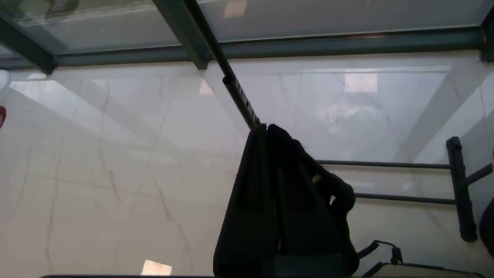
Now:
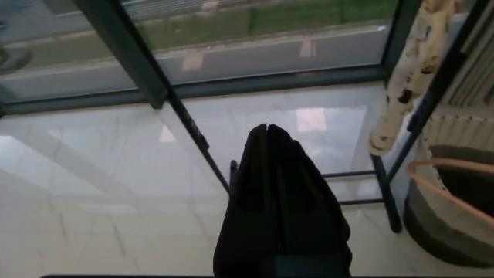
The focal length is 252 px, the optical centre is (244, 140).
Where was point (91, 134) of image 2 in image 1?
[136, 92]
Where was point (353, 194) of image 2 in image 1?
[418, 190]
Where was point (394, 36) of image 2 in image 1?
out of view
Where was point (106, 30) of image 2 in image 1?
out of view
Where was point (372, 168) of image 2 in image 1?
[447, 162]
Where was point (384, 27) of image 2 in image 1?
out of view
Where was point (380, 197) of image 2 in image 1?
[453, 198]
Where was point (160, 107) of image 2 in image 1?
[205, 68]
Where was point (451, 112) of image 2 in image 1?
out of view
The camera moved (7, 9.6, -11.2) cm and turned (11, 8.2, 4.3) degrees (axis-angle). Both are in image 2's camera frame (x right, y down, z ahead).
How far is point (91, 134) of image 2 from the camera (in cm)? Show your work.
Same point in image 1: (136, 92)
Lens distortion: small
With the camera's turn undone = (136, 92) rotated by (-11, -8.2, -4.3) degrees = (91, 149)
Parallax in y = 149 - 134 = 15 px
Pixels from centre = 149 - 140 = 9 px
Depth = (focal length · move down - pixels from centre · move ahead) / parallax = (252 · 9.6 - 9 · (-11.2)) / 15 = (2419.2 - (-100.8)) / 15 = 2520 / 15 = 168.0 cm
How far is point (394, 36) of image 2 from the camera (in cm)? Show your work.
Same point in image 1: out of view, so can't triangulate
Depth by eye ≈ 126.9 cm
